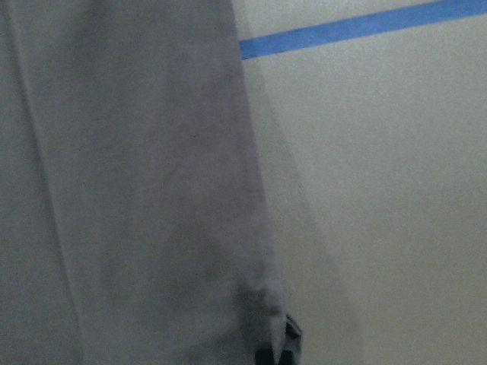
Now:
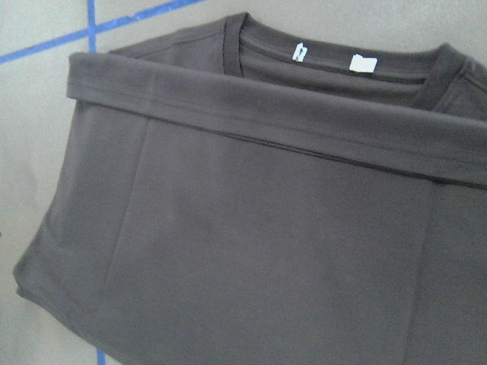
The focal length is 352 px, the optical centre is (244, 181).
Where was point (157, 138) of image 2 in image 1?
out of view
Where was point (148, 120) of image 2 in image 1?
out of view
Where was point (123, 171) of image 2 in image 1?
out of view
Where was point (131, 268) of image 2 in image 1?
out of view
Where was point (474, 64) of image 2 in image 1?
out of view
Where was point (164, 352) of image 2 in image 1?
out of view
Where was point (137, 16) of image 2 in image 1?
out of view
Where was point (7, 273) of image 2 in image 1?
out of view
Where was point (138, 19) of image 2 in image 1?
out of view
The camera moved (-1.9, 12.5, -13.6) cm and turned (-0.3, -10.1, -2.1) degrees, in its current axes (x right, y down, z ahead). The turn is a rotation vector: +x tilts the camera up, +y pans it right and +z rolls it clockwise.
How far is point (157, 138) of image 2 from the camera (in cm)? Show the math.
In image 1: out of view, so can't triangulate
Estimated depth ~ 34.8 cm
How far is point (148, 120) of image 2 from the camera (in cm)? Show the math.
In image 1: out of view, so can't triangulate
Estimated depth ~ 35.2 cm
